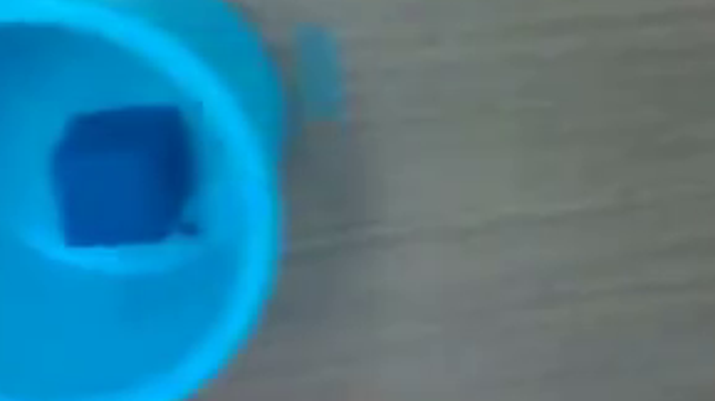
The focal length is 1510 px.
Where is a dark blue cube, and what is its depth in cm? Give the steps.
Location: (122, 162)
Endpoints: (53, 176), (191, 176)
Size in the image = 191 − 53 = 138 px
Physical size ≈ 3.5 cm
Depth = focal length × physical size / size in the image = 1510 × 3.5 / 138 = 38.3 cm
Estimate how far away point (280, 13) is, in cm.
37.6
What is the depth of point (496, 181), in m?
0.389
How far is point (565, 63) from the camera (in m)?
0.378
